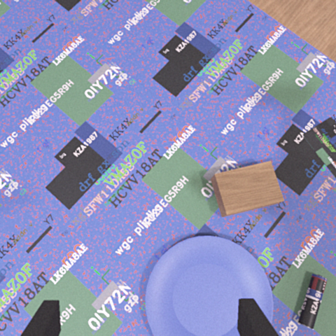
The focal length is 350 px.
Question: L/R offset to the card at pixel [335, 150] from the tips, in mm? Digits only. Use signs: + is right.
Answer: +271

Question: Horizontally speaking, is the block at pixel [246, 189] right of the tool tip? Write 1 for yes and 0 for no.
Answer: 1

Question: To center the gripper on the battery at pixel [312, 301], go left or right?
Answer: right

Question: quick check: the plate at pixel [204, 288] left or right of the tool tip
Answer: right

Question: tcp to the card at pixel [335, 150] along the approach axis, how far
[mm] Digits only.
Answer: 355

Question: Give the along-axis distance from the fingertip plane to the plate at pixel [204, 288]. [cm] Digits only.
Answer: 27.1

